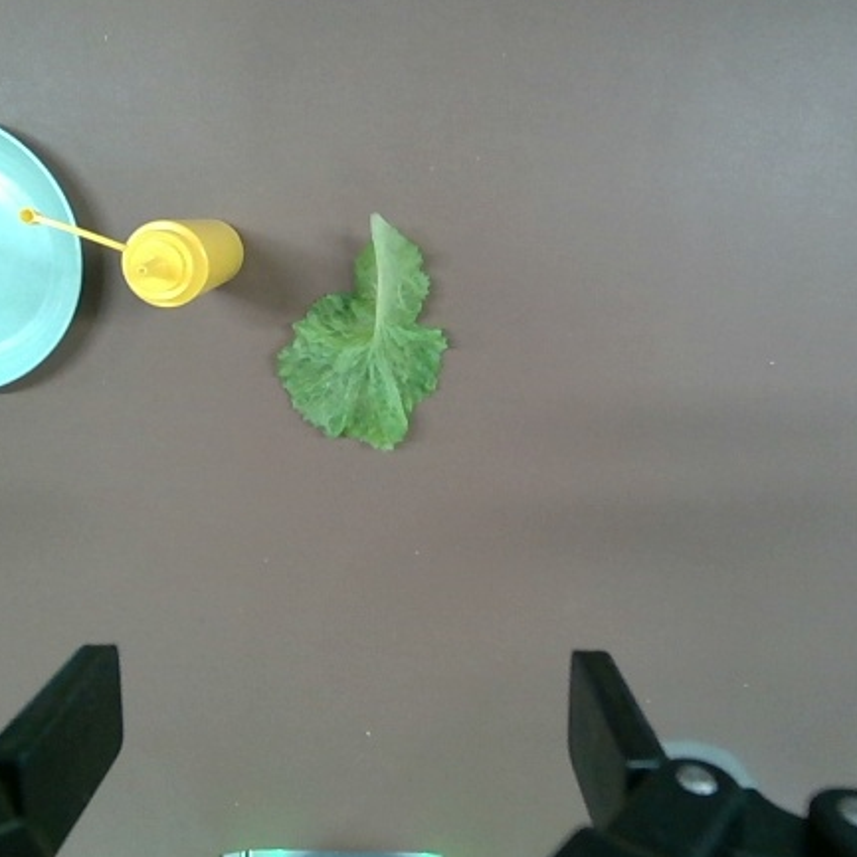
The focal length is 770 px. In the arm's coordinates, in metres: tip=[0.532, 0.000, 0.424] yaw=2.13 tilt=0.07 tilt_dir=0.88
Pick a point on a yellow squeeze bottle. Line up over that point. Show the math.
Yellow squeeze bottle: at (185, 258)
Where the gripper would land: (369, 368)
Error right in the picture ~ -0.098 m
Error up in the picture ~ 0.083 m
Picture right, in the arm's axes = (cos(yaw), sin(yaw)) = (cos(2.13), sin(2.13)) = (-0.531, 0.848)
Picture up, in the arm's axes = (-sin(yaw), cos(yaw)) = (-0.848, -0.531)
Move = error right * picture right + error up * picture up = -0.098 * (-0.531, 0.848) + 0.083 * (-0.848, -0.531) = (-0.018, -0.127) m
Target = tip + move = (0.532, 0.000) + (-0.018, -0.127) = (0.514, -0.127) m
Distance to move = sqrt((-0.018)**2 + (-0.127)**2) = 0.128 m
Lined up before the move (within 0.02 m)? 0.128 >= 0.02, so no
